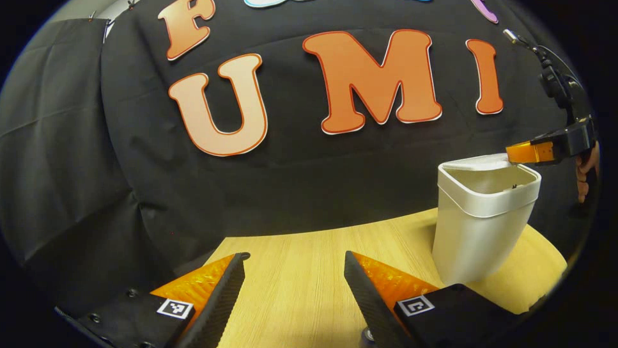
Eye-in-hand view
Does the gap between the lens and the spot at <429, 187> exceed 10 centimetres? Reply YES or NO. YES
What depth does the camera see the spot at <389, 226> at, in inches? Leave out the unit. 10.5
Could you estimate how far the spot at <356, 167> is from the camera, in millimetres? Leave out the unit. 222
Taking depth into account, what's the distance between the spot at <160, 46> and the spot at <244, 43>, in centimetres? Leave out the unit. 11.5
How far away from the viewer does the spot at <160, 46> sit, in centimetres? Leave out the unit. 14.5
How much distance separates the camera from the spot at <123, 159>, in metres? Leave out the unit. 0.163
